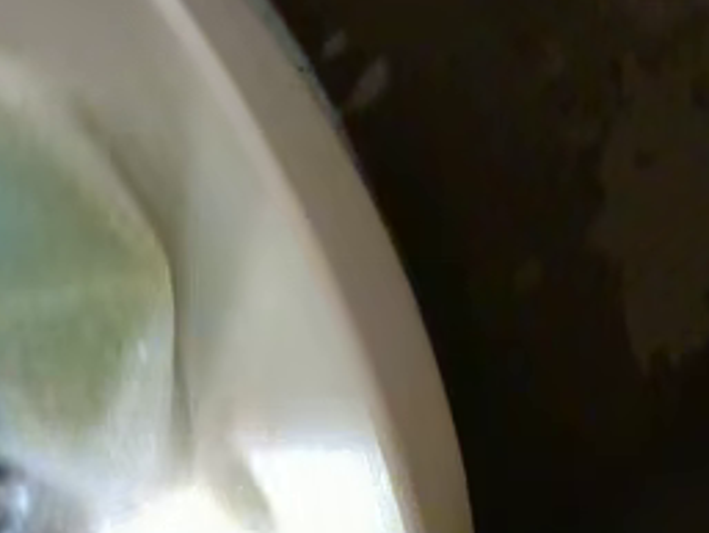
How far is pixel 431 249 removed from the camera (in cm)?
8.8

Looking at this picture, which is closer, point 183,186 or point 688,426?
point 688,426

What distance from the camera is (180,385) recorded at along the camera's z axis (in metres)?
0.111

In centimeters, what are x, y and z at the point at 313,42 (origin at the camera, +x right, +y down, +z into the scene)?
(-0.4, -2.2, 9.1)

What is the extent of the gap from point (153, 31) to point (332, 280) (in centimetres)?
3.4

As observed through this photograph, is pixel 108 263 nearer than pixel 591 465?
No

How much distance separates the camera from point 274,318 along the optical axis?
100mm

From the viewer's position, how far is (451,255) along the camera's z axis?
0.286 ft

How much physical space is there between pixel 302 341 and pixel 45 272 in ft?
0.121

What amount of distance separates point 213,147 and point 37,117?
0.028 meters

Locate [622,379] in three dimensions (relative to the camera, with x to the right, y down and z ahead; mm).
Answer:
(24, 10, 79)

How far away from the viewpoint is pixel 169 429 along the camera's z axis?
113 mm

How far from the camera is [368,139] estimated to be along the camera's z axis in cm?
9.0

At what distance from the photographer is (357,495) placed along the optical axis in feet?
0.327

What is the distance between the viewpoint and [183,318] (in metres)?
0.108

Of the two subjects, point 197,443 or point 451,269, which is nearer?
point 451,269

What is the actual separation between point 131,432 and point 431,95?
60 mm

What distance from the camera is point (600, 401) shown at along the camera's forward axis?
81 millimetres

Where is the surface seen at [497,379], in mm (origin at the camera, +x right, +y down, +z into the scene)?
(14, 11, 87)

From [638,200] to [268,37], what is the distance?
4.2 centimetres
